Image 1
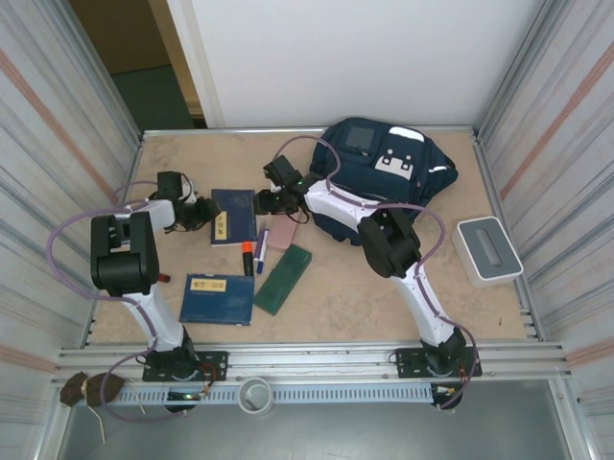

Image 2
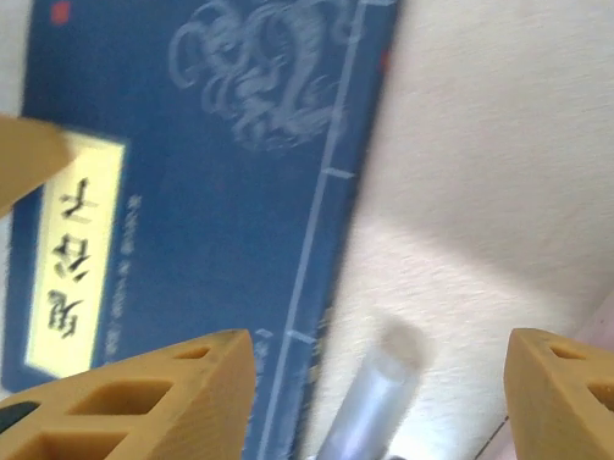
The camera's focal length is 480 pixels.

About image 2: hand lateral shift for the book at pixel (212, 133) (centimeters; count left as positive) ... +5.6
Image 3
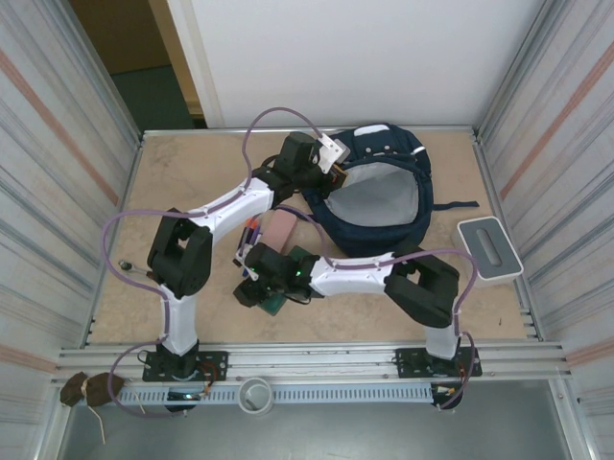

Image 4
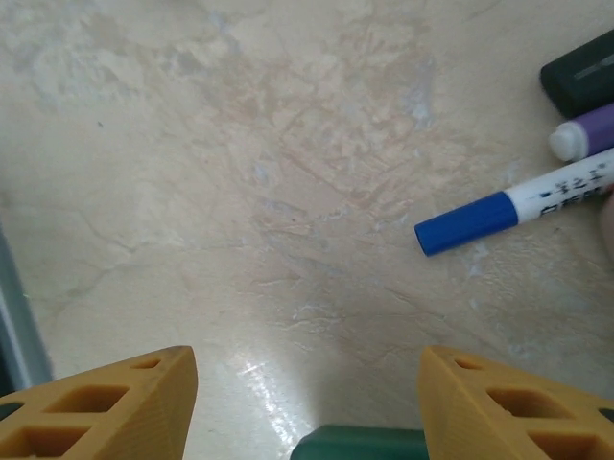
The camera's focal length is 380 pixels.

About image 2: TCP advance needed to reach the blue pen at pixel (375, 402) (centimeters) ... 2.2
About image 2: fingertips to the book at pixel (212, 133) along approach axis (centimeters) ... 7.7
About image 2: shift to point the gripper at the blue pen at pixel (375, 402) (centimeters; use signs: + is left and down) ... (+0.2, +4.3)
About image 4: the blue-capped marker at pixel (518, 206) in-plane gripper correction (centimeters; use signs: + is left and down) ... (-7.4, -2.0)
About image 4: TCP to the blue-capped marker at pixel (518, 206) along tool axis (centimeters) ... 5.4
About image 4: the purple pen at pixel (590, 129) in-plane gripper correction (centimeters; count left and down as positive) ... (-9.9, -4.4)
